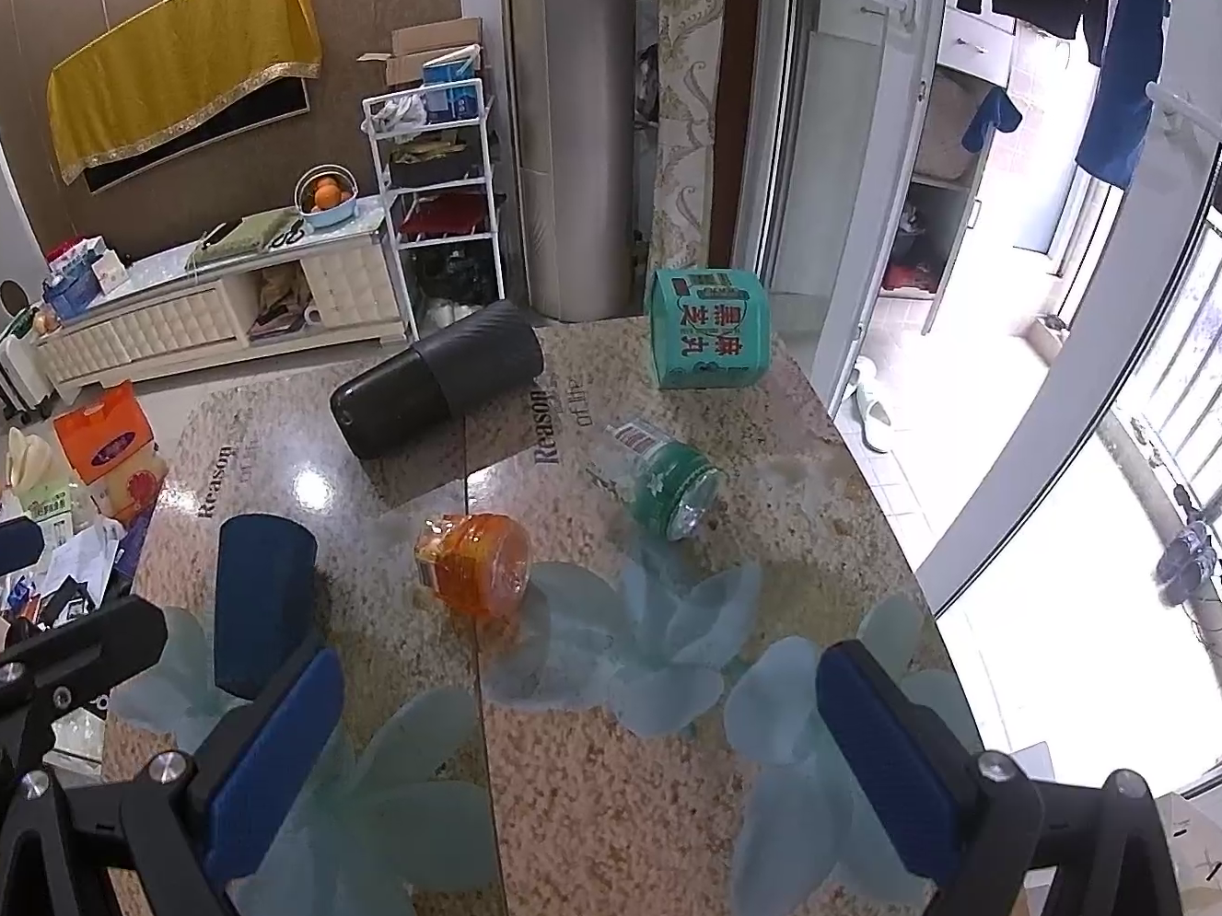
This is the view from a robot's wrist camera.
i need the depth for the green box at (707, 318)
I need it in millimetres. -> 437 mm
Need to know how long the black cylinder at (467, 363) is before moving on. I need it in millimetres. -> 177 mm
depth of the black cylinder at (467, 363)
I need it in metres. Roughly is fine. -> 0.45 m
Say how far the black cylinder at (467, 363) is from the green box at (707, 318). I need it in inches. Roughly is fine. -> 8 in
